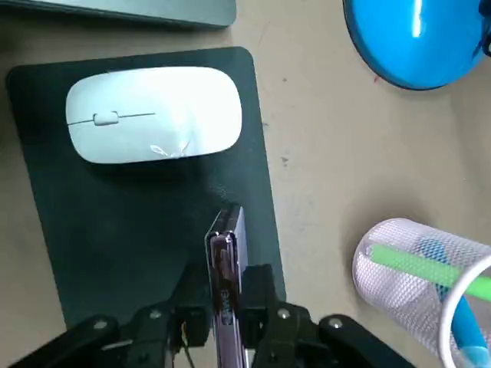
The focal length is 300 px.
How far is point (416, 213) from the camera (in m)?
0.262
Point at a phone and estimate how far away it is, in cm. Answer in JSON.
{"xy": [226, 245], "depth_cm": 12.4}
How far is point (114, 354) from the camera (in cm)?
9.2
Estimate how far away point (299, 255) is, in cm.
24.3
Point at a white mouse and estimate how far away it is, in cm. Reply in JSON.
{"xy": [154, 115], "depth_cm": 18.5}
